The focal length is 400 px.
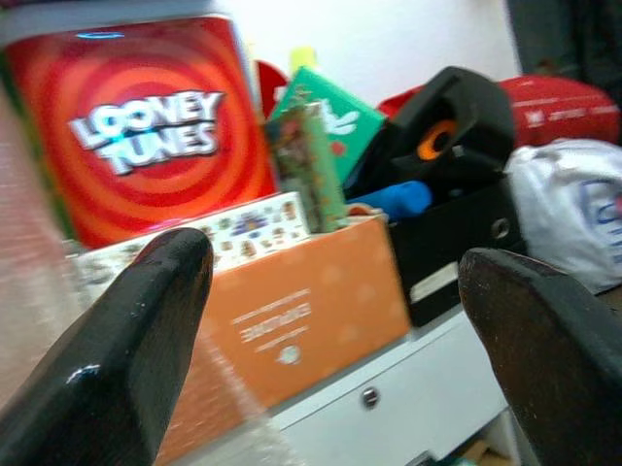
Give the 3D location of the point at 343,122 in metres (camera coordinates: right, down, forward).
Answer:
(0.038, -0.137, 0.511)

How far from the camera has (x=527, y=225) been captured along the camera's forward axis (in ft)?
1.828

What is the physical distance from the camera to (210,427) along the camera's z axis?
1.123ft

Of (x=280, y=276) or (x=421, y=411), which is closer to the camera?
(x=280, y=276)

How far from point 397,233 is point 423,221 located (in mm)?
36

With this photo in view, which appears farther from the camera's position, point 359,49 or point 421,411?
point 359,49

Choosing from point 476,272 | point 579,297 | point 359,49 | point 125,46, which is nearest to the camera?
point 579,297

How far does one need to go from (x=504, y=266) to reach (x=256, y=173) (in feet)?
1.201

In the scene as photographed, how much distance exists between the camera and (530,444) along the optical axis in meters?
0.075

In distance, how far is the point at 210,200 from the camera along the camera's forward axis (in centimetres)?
40.2

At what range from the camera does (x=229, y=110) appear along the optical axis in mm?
413

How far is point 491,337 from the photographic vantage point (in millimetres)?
88

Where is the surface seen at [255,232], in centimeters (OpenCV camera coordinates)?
(-5.9, 0.3, 39.7)

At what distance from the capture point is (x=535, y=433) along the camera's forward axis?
0.241 feet

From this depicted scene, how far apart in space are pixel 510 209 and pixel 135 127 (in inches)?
17.52

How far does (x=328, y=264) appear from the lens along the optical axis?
0.393 metres

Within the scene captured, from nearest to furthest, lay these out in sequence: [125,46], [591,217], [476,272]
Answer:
1. [476,272]
2. [125,46]
3. [591,217]

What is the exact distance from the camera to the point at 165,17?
383 millimetres

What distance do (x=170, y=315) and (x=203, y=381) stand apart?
29.7cm

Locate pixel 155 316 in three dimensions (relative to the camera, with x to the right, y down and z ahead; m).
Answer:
(-0.026, 0.014, 0.065)

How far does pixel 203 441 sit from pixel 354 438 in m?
0.164

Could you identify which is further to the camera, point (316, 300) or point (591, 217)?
point (591, 217)

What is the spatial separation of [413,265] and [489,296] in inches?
14.07
